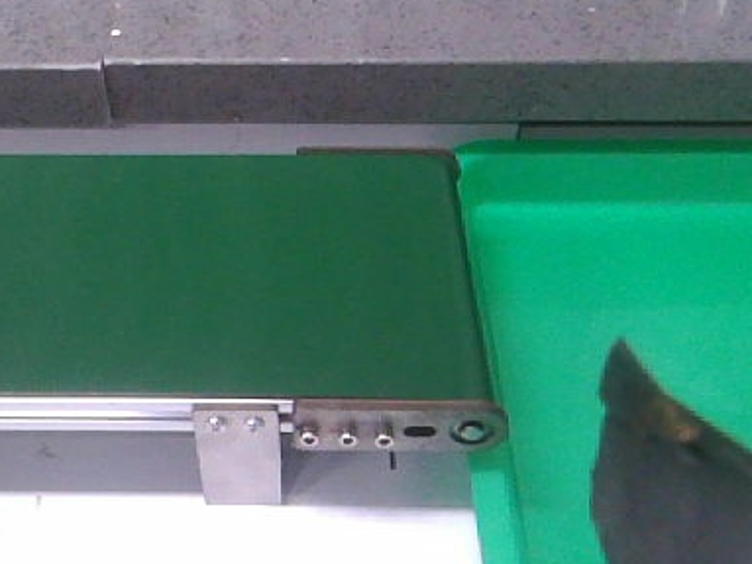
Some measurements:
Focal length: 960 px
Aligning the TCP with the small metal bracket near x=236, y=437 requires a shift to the left.
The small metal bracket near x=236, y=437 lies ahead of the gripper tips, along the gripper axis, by 227 mm.
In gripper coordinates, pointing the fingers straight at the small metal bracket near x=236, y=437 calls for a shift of 13 mm to the left and 151 mm down.
